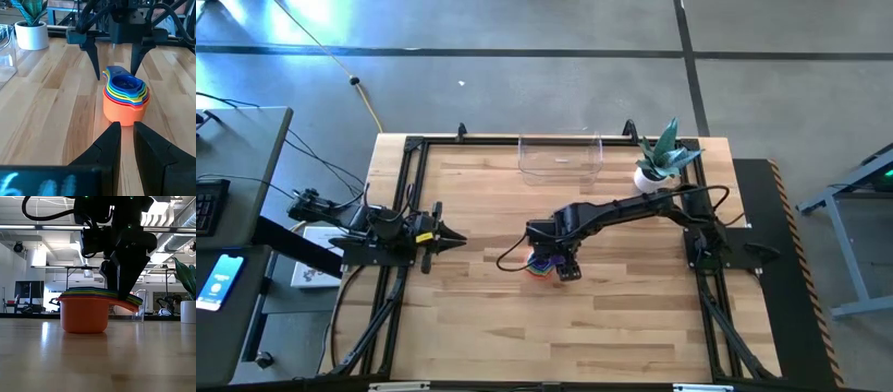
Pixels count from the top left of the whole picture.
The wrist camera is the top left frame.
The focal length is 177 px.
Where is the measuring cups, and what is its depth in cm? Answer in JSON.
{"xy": [126, 98], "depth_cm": 28.5}
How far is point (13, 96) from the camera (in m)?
0.371
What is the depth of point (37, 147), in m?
0.271
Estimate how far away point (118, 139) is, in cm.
8.0
